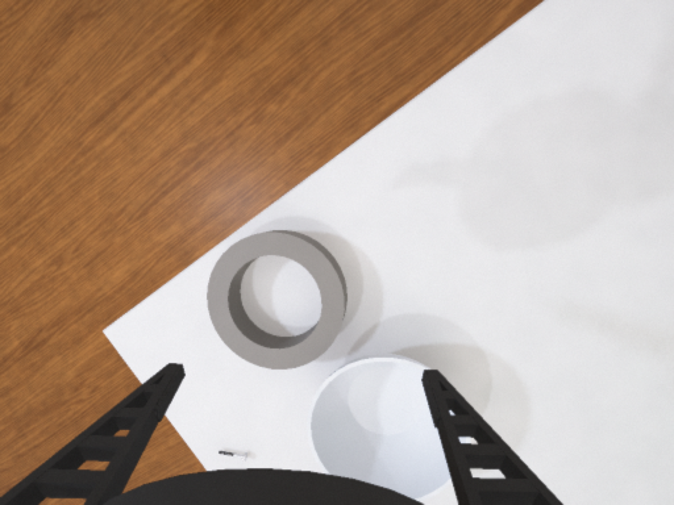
What's the approach-axis offset to the roll of tape located at (245, 329) from the fingertips, in mm? Use a full sentence. -> The roll of tape located at (245, 329) lies ahead of the gripper tips, along the gripper axis, by 119 mm.
What's the approach-axis offset to the bolt located at (237, 455) from the fingertips, in mm? Use a full sentence. -> The bolt located at (237, 455) lies ahead of the gripper tips, along the gripper axis, by 88 mm.
What's the approach-axis offset to the point at (658, 4) from the fingertips, in mm? Use a full sentence. -> The point at (658, 4) lies ahead of the gripper tips, along the gripper axis, by 181 mm.
What's the approach-axis offset to the bowl located at (379, 426) from the fingertips, in mm? Use a full sentence. -> The bowl located at (379, 426) lies ahead of the gripper tips, along the gripper axis, by 88 mm.
What's the approach-axis offset to the point at (395, 155) from the fingertips, in mm? Use a full sentence. -> The point at (395, 155) lies ahead of the gripper tips, along the gripper axis, by 168 mm.
What's the approach-axis offset to the point at (620, 26) from the fingertips, in mm? Use a full sentence. -> The point at (620, 26) lies ahead of the gripper tips, along the gripper axis, by 179 mm.
